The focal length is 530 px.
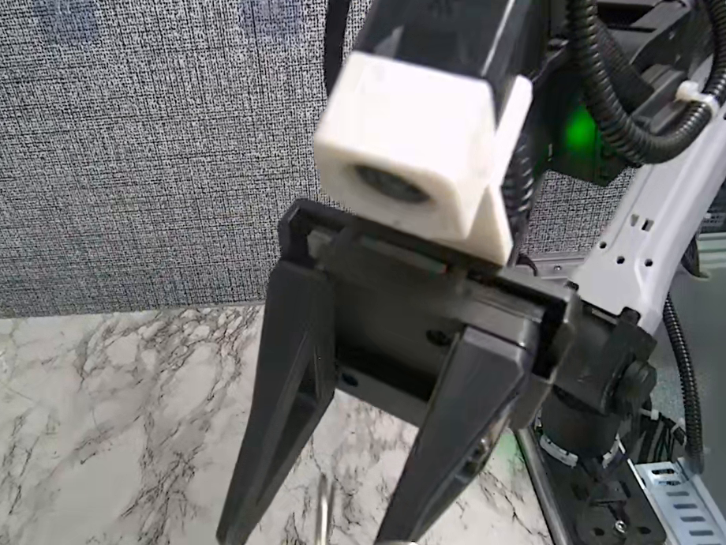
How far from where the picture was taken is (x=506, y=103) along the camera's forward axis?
0.11 metres

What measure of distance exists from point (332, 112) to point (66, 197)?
0.71 m

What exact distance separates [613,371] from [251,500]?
0.34 meters

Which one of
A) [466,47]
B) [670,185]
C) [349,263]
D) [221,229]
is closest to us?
[466,47]

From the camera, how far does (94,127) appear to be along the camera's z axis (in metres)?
0.64

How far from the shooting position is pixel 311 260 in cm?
18.4

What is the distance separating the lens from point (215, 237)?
731mm

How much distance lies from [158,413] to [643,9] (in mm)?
527

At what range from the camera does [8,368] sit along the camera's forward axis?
0.61 m

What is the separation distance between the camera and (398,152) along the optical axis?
10.0 centimetres

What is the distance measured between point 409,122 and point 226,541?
0.12 m

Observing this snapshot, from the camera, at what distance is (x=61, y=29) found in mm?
580

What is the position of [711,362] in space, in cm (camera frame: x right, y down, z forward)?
(36.7, 9.0, 60.7)

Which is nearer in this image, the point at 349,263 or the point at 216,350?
the point at 349,263

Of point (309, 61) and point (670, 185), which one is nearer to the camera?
point (670, 185)

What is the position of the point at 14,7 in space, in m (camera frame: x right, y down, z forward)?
(-0.398, -0.282, 0.565)

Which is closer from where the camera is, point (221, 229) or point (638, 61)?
point (638, 61)

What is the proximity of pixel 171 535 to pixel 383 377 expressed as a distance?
348 mm

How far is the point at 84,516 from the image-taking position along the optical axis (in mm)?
456

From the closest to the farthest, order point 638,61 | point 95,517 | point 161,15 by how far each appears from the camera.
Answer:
point 638,61, point 95,517, point 161,15

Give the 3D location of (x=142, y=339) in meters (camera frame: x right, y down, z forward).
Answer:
(-0.287, 0.081, 0.655)

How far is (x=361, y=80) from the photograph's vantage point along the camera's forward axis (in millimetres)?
103

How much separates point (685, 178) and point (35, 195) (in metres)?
0.73
